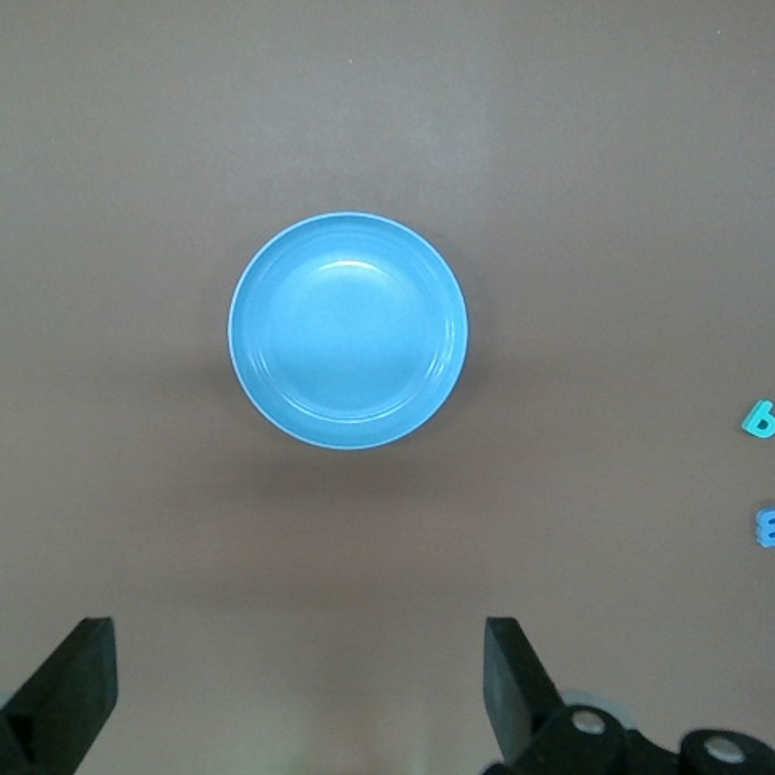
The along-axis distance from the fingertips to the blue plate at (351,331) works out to 0.38 metres.
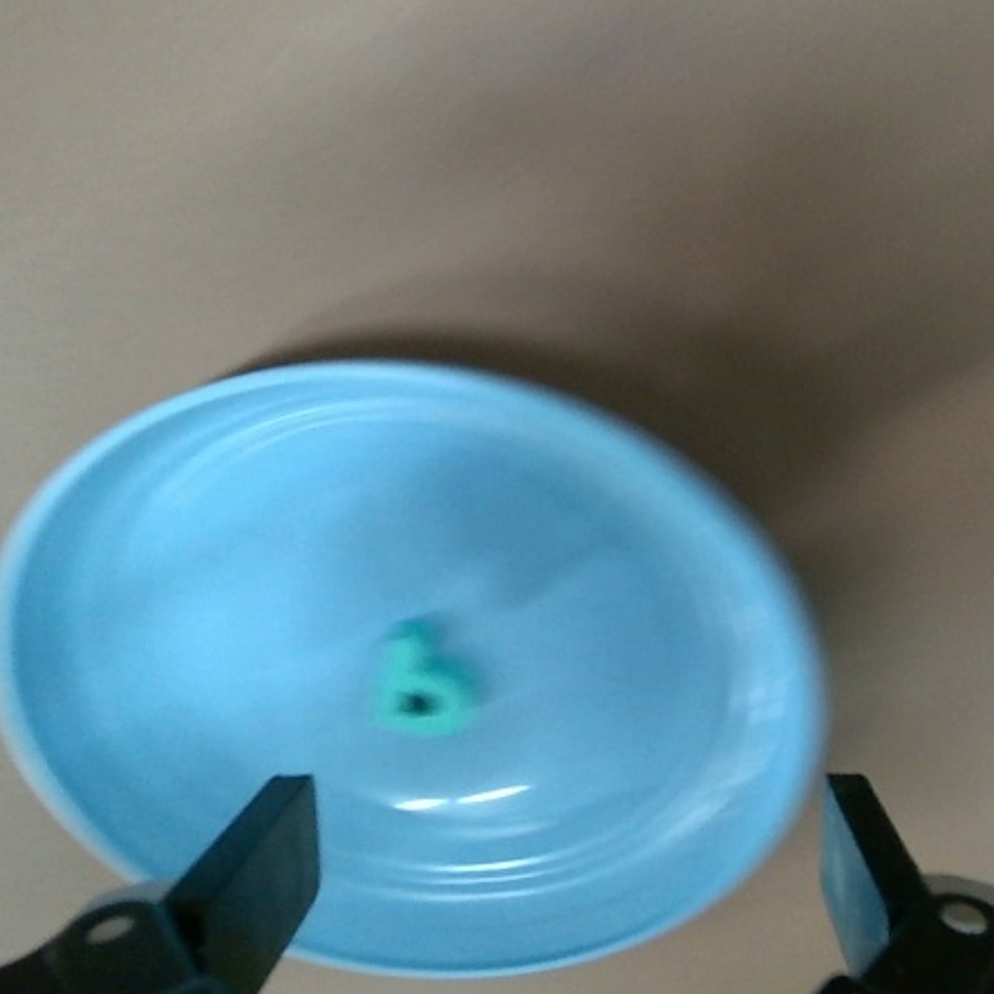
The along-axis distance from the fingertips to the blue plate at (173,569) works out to 0.05 metres.
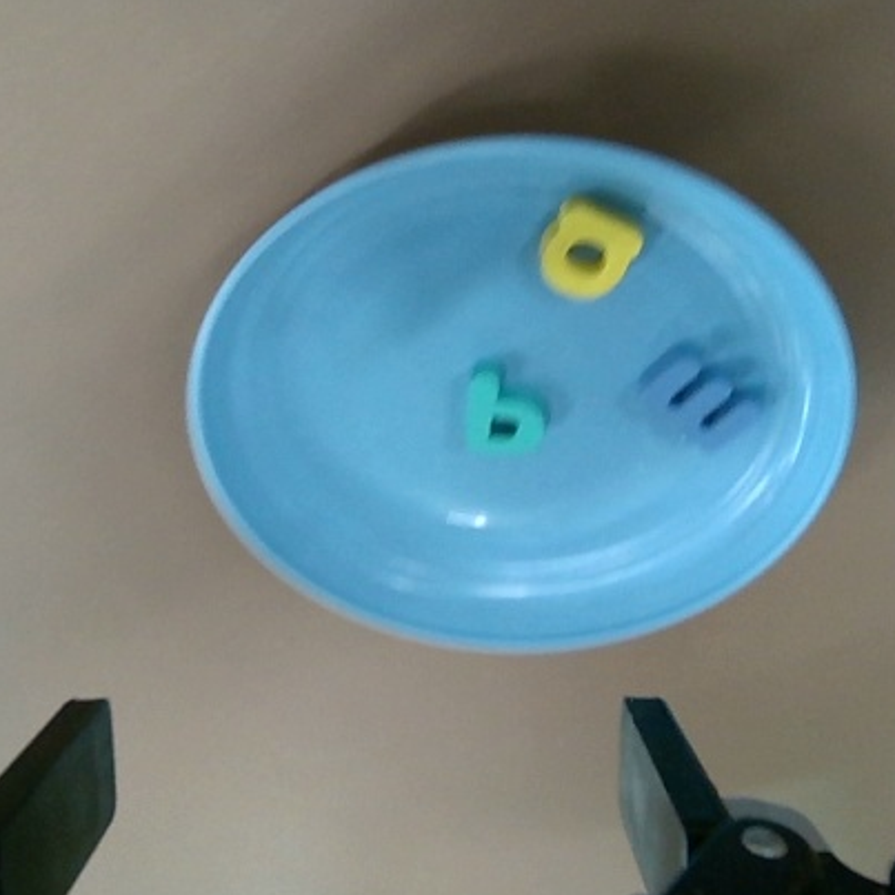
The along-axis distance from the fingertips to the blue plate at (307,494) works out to 0.13 metres.
